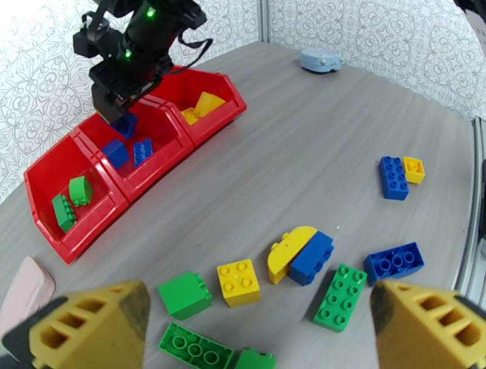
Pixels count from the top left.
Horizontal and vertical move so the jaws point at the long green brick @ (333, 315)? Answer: 2.7 inches right, then 4.6 inches down.
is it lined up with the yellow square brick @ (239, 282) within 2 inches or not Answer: No.
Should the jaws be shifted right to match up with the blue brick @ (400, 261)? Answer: Yes.
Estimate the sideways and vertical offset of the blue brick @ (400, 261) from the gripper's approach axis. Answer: 6.0 inches right, then 3.9 inches down.
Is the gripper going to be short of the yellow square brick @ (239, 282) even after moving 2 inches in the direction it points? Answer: Yes.
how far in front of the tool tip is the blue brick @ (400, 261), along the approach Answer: 3.9 inches.
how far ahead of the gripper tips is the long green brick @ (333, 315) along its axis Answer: 2.2 inches.
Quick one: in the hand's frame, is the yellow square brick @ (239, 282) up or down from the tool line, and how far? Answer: 3.6 inches down.
